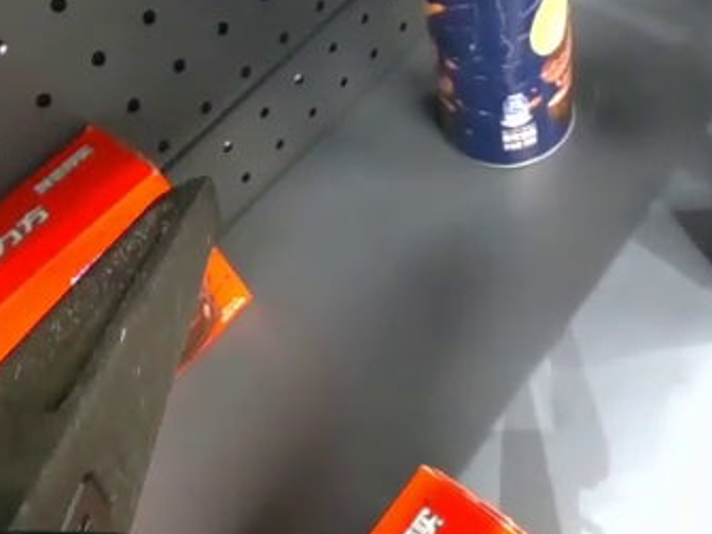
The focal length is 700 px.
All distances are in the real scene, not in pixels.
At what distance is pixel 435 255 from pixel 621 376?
0.325 feet

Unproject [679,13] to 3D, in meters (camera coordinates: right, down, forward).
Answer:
(0.180, -0.141, 0.356)

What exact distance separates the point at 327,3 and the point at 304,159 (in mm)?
82

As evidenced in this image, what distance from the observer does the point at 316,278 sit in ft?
1.08

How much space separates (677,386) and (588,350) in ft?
0.12

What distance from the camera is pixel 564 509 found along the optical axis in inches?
9.95

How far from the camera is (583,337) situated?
11.09 inches

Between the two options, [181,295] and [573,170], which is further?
[573,170]

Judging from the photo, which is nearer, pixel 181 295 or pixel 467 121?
pixel 181 295

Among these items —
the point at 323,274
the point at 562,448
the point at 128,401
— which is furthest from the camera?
the point at 323,274

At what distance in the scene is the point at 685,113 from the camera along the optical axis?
0.32 meters

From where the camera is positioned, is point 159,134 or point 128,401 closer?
point 128,401

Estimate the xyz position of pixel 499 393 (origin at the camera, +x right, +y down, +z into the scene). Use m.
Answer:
(0.060, 0.052, 0.280)

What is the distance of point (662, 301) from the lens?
11.06 inches

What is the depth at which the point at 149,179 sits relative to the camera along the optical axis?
25.3 centimetres

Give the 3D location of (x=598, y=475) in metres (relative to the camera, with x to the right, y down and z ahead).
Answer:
(0.093, 0.080, 0.255)

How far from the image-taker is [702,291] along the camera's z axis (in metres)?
0.28

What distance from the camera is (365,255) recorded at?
1.077ft

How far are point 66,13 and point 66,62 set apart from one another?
0.057 feet

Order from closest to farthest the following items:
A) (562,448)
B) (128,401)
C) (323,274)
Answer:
(128,401)
(562,448)
(323,274)

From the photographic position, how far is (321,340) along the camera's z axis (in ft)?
1.03

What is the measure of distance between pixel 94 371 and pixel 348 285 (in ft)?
0.79

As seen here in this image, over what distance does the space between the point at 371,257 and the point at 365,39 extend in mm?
119
